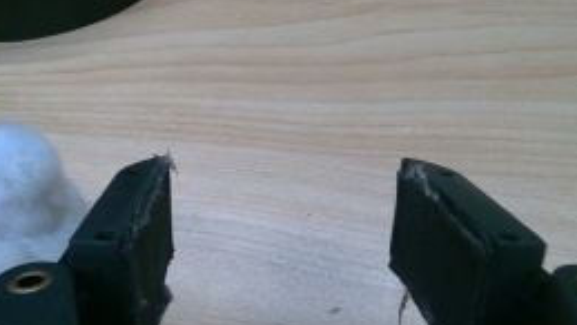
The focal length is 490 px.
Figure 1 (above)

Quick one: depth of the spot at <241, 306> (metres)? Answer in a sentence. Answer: The spot at <241, 306> sits about 0.132 m away.
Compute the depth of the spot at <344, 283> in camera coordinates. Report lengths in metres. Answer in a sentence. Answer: The spot at <344, 283> sits about 0.137 m away.
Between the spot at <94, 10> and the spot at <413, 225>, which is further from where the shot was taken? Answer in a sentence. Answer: My answer is the spot at <94, 10>.
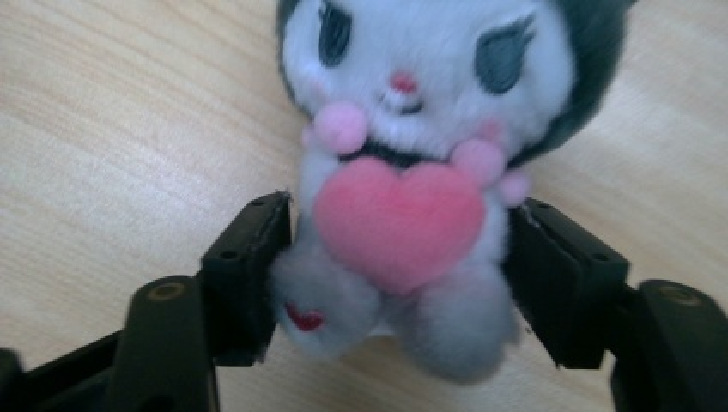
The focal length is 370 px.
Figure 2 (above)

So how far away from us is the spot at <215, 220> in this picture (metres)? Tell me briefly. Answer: About 0.117 m from the camera.
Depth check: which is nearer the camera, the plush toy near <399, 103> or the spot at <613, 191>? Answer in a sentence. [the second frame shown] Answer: The plush toy near <399, 103> is nearer.
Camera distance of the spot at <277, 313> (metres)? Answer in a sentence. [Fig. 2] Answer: I'd estimate 0.068 m.
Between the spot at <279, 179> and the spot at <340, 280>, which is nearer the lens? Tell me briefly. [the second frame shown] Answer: Looks like the spot at <340, 280>.
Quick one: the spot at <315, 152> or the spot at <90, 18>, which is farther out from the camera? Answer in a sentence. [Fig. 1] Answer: The spot at <90, 18> is the more distant one.
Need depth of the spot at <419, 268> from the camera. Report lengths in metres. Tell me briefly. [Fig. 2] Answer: About 0.065 m from the camera.
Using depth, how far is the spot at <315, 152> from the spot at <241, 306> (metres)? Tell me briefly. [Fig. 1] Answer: Somewhere around 0.059 m.
